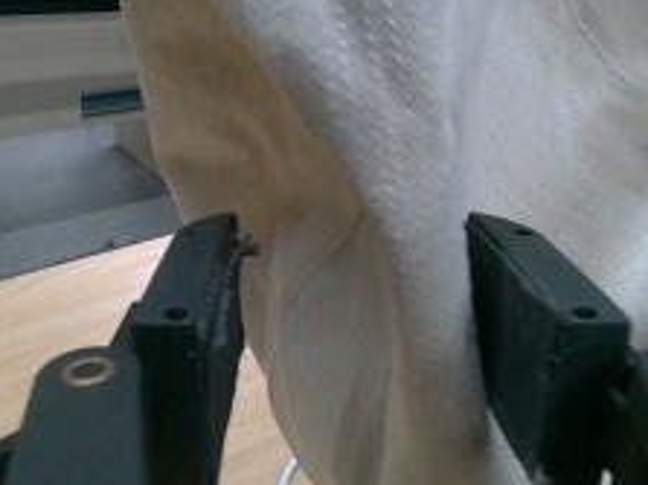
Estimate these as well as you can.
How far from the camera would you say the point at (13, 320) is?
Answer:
That's 47.7 centimeters.
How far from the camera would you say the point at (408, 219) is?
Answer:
That's 9.0 centimeters.
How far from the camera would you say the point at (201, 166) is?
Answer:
That's 13.8 centimeters.
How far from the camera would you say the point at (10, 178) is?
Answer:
That's 184.8 centimeters.
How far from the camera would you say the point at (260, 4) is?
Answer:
That's 8.3 centimeters.
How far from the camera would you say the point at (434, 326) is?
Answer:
That's 9.2 centimeters.
